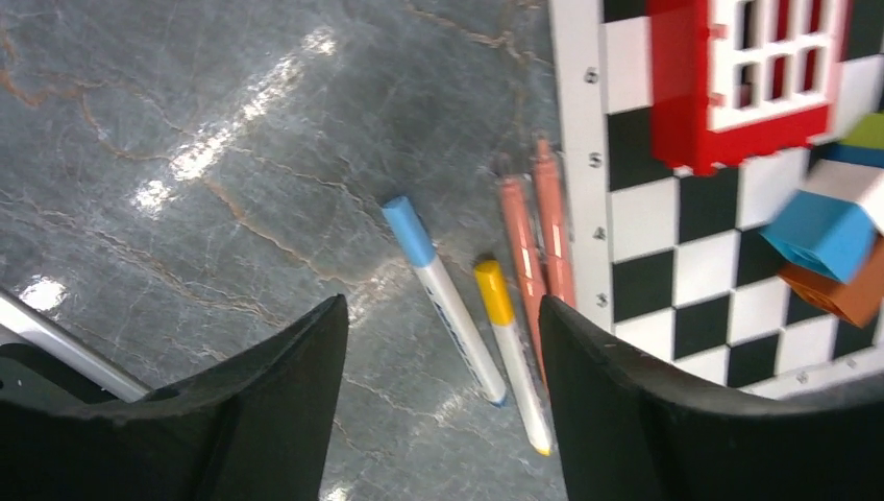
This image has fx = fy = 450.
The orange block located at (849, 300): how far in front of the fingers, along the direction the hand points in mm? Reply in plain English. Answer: It's 44 mm.
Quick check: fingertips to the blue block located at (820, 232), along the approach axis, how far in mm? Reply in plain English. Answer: 63 mm in the pointing direction.
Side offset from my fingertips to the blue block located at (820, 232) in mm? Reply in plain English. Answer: It's 183 mm to the right.
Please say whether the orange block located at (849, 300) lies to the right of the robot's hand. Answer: Yes
